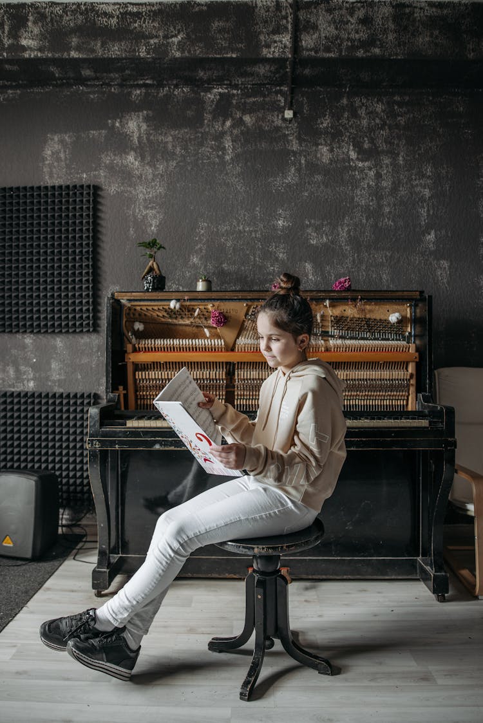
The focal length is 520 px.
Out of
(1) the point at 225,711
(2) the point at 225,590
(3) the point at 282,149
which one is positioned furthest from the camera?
(3) the point at 282,149

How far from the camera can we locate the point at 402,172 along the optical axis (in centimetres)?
393

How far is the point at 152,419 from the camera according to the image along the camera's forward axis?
3.04 meters

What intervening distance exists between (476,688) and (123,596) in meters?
1.52

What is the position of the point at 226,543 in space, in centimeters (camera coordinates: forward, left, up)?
(210, 6, -73)

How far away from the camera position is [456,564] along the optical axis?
331 centimetres

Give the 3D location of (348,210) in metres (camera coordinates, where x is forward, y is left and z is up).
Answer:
(3.95, -0.80, 1.14)

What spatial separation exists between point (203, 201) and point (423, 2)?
6.55 ft

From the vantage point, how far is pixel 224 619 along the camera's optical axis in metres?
2.76

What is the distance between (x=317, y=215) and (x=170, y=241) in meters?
1.13

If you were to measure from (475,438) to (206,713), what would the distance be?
251cm

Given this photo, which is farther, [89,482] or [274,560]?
[89,482]

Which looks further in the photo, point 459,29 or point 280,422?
point 459,29

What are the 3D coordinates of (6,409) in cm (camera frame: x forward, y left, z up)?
(411, 185, -37)

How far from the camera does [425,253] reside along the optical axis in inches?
155

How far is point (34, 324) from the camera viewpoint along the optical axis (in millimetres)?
4086

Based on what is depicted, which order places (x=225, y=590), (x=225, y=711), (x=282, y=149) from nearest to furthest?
1. (x=225, y=711)
2. (x=225, y=590)
3. (x=282, y=149)

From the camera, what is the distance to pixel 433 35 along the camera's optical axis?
11.7ft

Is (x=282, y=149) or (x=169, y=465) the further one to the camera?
(x=282, y=149)

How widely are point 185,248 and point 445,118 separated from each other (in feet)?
7.16

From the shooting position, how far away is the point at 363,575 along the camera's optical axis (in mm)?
3158

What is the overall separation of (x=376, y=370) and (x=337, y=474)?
1345 mm

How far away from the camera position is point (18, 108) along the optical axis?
4.06 m
